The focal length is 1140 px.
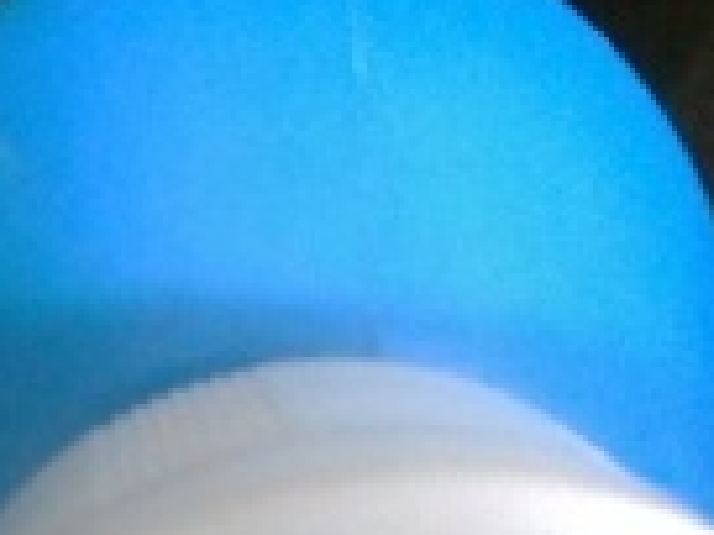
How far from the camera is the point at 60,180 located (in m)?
0.074

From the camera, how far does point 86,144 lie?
75 mm

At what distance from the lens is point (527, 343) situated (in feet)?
0.274

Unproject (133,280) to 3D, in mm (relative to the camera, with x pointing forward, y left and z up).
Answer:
(74, 15, -1)

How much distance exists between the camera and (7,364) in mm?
73

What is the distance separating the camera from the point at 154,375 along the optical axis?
0.241 feet

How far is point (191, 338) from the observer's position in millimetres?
74

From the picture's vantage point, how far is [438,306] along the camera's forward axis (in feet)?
0.263

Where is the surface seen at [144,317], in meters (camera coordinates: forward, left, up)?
(0.073, 0.014, -0.003)

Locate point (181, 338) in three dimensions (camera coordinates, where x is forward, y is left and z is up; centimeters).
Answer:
(7.4, 1.1, -0.5)

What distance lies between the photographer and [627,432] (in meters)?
0.088

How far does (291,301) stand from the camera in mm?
76
